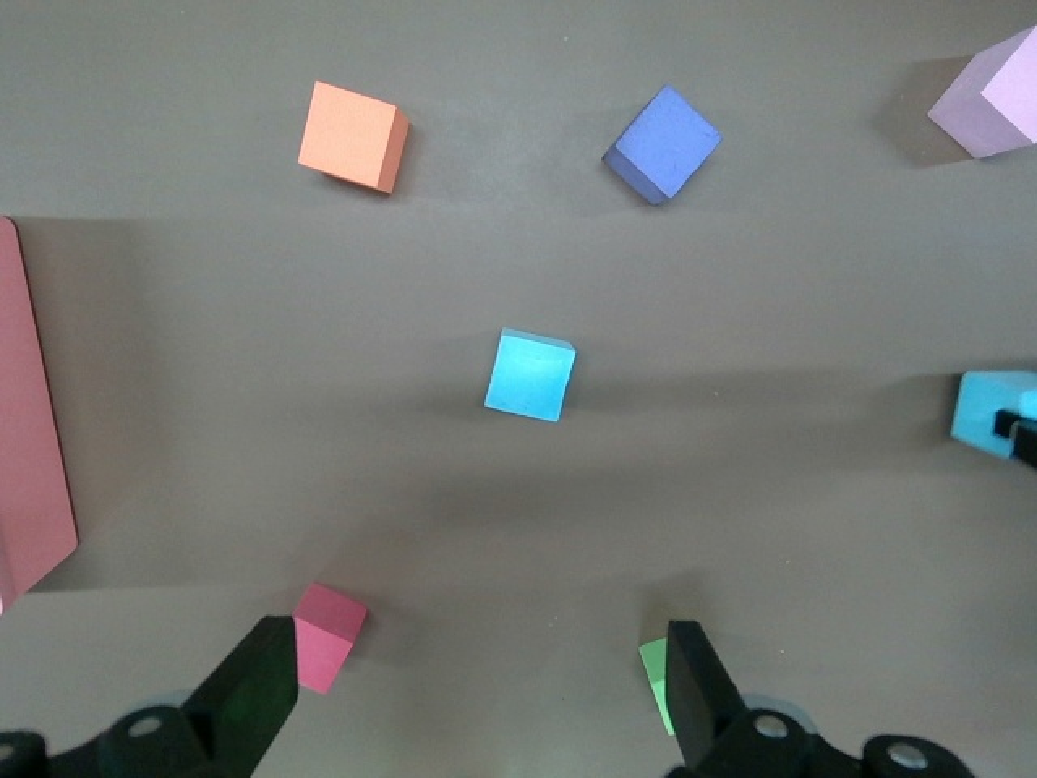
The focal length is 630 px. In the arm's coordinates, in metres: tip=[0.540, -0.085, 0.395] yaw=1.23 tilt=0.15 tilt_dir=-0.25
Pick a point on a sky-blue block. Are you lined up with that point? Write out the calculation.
Sky-blue block: at (535, 363)
Going straight down, the gripper lands at: (503, 371)
Gap right in the image ≈ 0.025 m
Gap up in the image ≈ 0.005 m
Image right, in the arm's axes = (cos(yaw), sin(yaw)) = (cos(1.23), sin(1.23)) = (0.334, 0.942)
Image up, in the arm's axes = (-sin(yaw), cos(yaw)) = (-0.942, 0.334)
Move = gap right * image right + gap up * image up = 0.025 * (0.334, 0.942) + 0.005 * (-0.942, 0.334) = (0.004, 0.025) m
New position = tip + move = (0.540, -0.085) + (0.004, 0.025) = (0.544, -0.060) m
Distance to move = sqrt(0.004^2 + 0.025^2) = 0.025 m
Lined up (within 0.02 m)? 0.025 >= 0.02, so no
